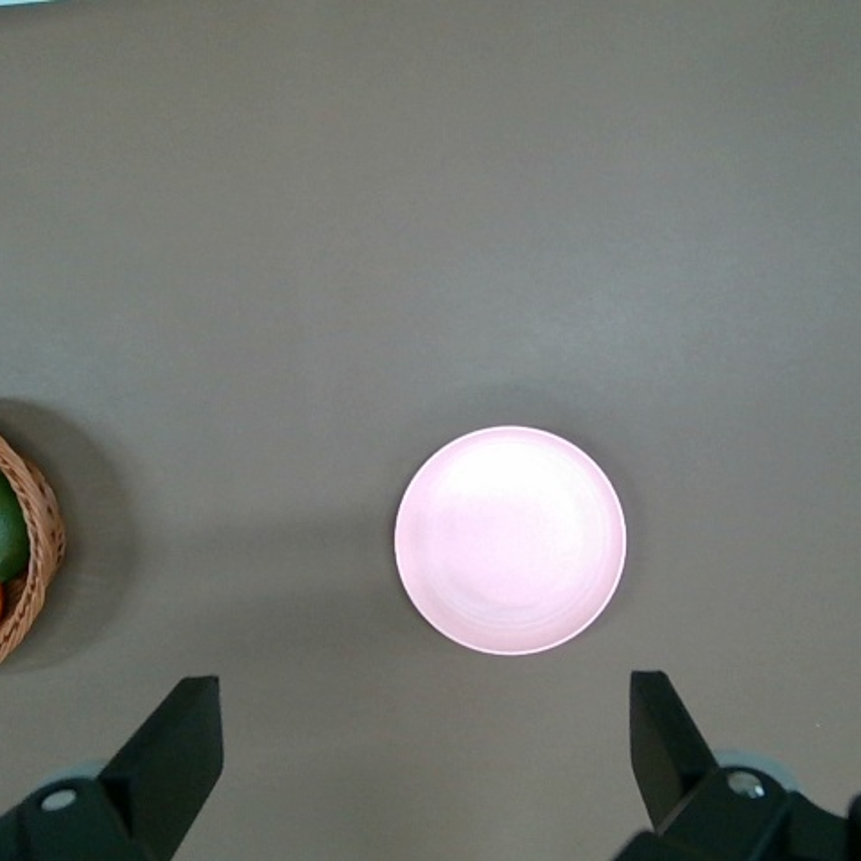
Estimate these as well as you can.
**sideways offset the pink plate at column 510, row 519 vs gripper
Report lengths in inches. Round it. Leave out the unit. Positive means left.**
-2

**How far past the fingertips, in the pointing direction, is the pink plate in inches? Round it. Leave out the unit.**
17

